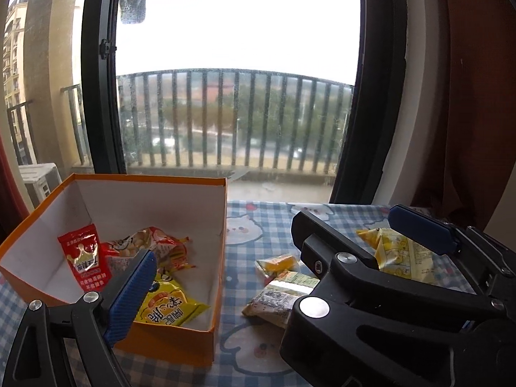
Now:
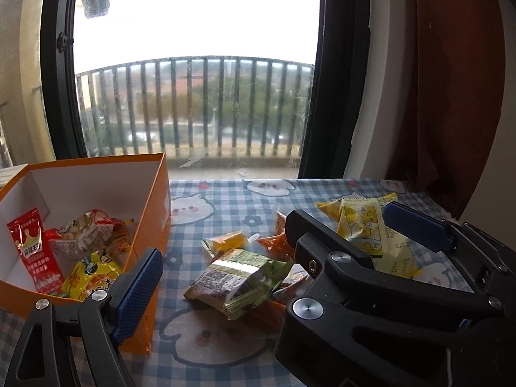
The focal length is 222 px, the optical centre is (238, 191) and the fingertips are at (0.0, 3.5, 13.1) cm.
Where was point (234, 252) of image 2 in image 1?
[288, 274]
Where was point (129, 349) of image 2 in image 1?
[190, 362]
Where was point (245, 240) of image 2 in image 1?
[295, 263]
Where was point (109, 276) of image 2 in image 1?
[173, 294]
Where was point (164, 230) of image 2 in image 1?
[222, 251]
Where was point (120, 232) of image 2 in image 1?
[176, 250]
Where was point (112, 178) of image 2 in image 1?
[169, 196]
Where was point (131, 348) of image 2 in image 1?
[191, 361]
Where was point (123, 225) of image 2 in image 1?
[180, 243]
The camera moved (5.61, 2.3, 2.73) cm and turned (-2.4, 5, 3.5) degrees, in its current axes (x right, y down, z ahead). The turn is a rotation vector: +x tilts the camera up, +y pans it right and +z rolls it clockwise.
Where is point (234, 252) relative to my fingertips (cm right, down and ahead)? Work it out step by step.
Same point in image 1: (288, 274)
Lens distortion: too large to triangulate
Depth by eye ≈ 26.7 cm
Right of the camera ≈ -0.5 cm
Down from the camera ≈ 7.6 cm
Offset = (right, down, depth) − fingertips = (-0.5, 7.6, 26.7) − (0.0, 3.5, 13.1) = (-0.5, 4.1, 13.6) cm
Between the fingers? no
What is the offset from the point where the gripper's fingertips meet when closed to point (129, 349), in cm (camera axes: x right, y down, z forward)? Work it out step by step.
Same point in image 1: (190, 362)
Lens distortion: too large to triangulate
Depth by eye ≈ 15.9 cm
Right of the camera ≈ -10.8 cm
Down from the camera ≈ 15.7 cm
Offset = (right, down, depth) − fingertips = (-10.8, 15.7, 15.9) − (0.0, 3.5, 13.1) = (-10.8, 12.2, 2.8) cm
Between the fingers? no
